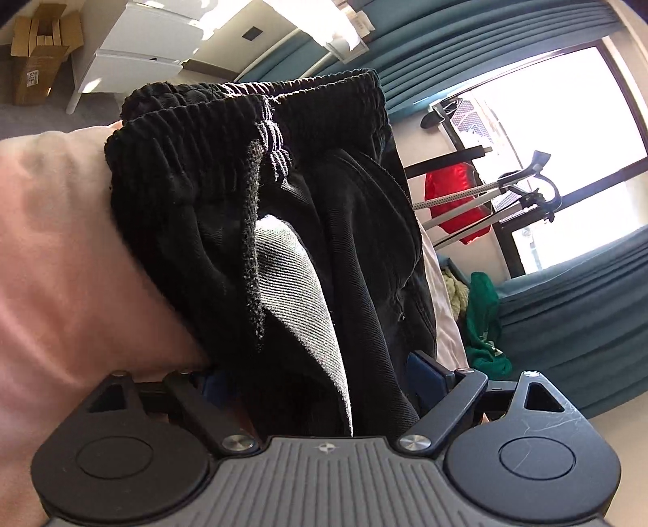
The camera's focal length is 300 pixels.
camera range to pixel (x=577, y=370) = 146.6cm
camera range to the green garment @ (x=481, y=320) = 142.0cm
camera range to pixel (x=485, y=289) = 142.0cm
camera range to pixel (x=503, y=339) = 160.5cm
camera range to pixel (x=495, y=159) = 152.9cm
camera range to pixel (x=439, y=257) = 143.8cm
